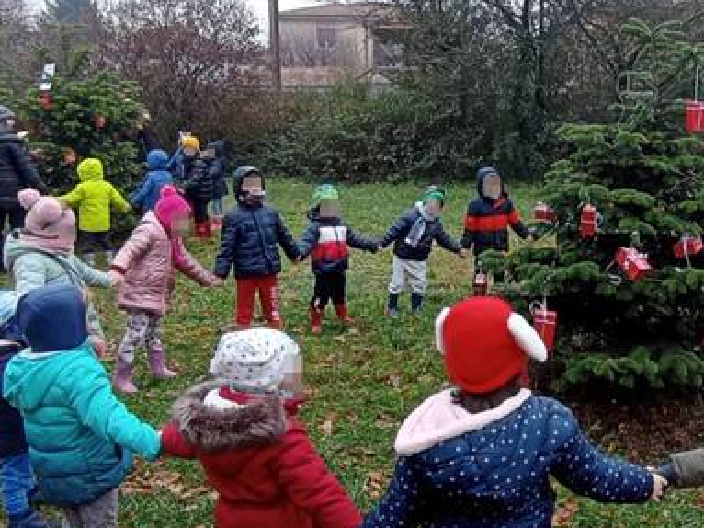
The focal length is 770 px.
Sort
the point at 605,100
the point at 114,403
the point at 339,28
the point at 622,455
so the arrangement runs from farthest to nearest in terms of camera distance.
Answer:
the point at 339,28
the point at 605,100
the point at 622,455
the point at 114,403

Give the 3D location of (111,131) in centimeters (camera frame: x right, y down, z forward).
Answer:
(-385, -212, 1262)

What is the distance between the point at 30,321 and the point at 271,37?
2139 centimetres

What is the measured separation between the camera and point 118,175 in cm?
1276

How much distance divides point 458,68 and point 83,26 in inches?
396

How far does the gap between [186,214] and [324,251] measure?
1876mm

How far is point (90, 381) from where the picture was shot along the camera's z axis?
3.69 meters

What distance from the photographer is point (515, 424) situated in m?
2.62

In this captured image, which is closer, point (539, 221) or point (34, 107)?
point (539, 221)

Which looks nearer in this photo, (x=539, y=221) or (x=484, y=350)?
(x=484, y=350)

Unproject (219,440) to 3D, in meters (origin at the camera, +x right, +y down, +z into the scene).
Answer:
(-0.50, 0.67, 2.98)

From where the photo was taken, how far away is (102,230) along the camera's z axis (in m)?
10.7

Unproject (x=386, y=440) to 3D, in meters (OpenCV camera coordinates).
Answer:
(0.27, 1.36, 5.95)

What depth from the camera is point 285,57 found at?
135 ft

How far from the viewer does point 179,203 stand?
6.67 metres

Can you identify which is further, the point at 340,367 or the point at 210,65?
the point at 210,65

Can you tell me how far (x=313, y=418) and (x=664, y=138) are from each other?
3.47m

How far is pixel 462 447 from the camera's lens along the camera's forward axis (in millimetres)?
2588

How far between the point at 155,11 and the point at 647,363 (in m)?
19.5

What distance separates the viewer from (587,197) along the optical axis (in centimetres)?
532

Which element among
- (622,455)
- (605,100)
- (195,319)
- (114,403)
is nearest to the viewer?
(114,403)

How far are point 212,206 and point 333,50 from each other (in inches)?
1118

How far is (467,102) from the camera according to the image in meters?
21.3
